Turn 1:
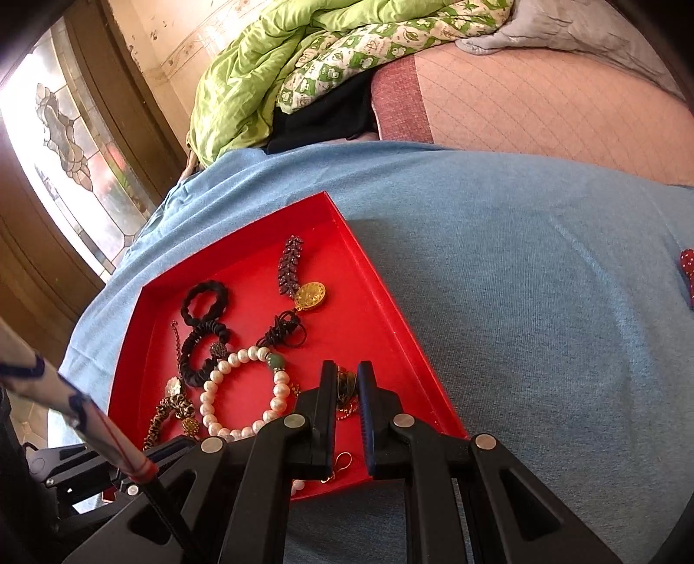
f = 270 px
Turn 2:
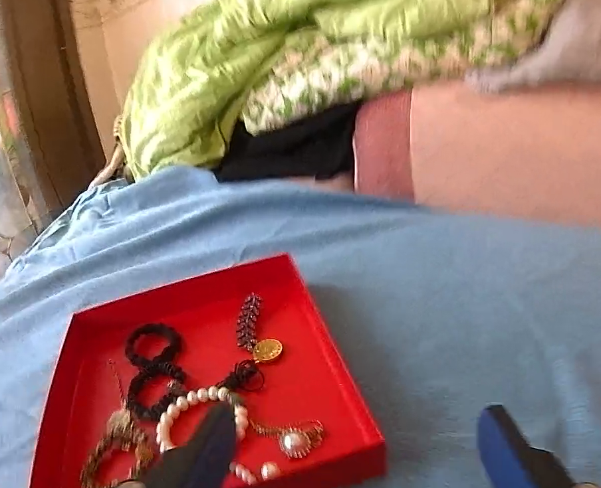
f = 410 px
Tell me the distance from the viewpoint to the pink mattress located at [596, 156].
16.7 in.
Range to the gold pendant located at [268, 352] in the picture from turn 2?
About 12.5 in.
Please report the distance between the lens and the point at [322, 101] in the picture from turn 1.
Roughly 16.1 in.
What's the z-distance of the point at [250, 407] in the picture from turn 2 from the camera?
Close to 10.8 in.
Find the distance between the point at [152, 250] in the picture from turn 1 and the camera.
About 14.4 in from the camera.
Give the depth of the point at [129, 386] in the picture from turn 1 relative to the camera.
6.8 in, roughly.
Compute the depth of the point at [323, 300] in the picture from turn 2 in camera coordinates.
Somewhere near 15.1 in.
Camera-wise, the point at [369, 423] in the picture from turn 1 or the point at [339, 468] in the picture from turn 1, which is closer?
Going with the point at [369, 423] in the picture from turn 1.
